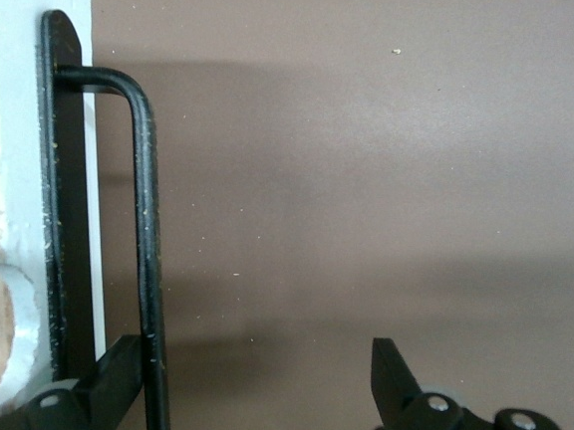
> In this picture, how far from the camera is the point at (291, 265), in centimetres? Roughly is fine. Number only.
30
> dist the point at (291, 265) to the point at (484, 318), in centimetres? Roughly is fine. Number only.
17
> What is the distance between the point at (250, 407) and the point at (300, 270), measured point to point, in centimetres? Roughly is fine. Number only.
11
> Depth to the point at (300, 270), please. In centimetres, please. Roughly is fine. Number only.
30
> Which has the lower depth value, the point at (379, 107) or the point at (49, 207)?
point at (49, 207)
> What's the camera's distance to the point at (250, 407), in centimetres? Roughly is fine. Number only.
30
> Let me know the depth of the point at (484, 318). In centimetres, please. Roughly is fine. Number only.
32
